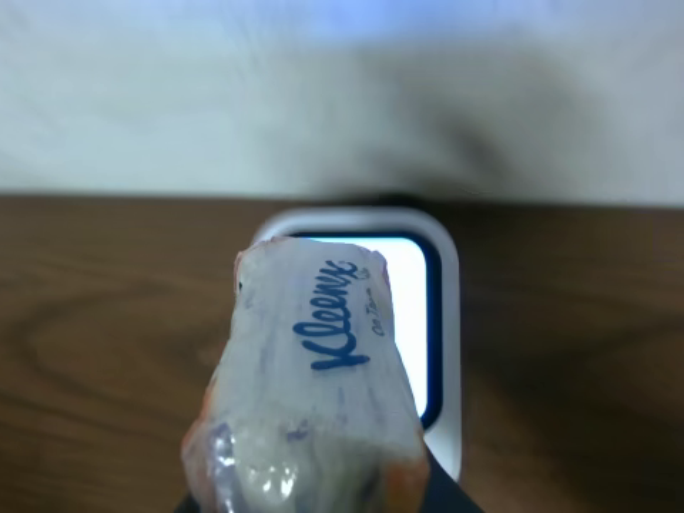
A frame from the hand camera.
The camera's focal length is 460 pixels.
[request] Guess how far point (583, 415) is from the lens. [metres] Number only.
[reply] 0.25
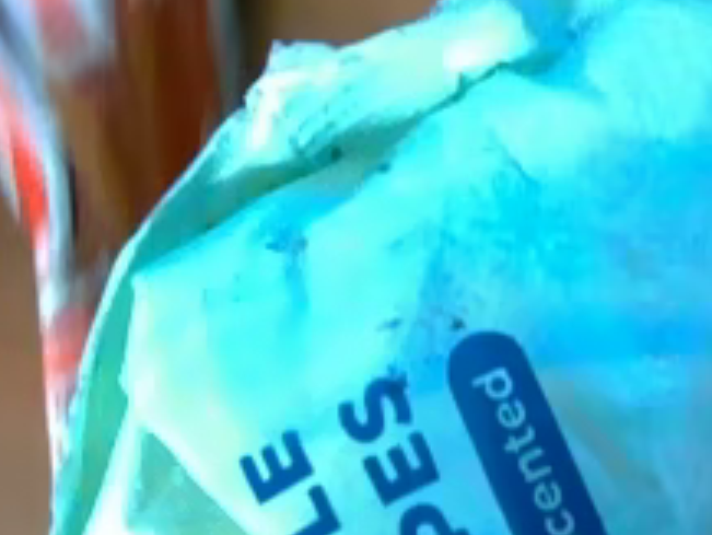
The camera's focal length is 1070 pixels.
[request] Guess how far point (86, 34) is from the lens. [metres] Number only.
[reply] 0.12
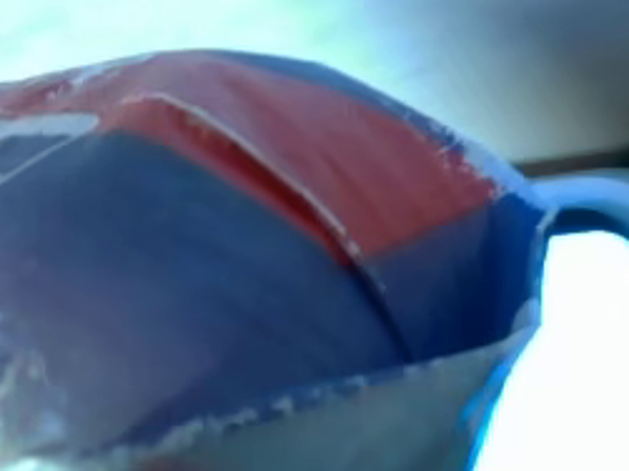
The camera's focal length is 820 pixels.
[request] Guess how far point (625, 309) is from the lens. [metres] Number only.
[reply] 0.18
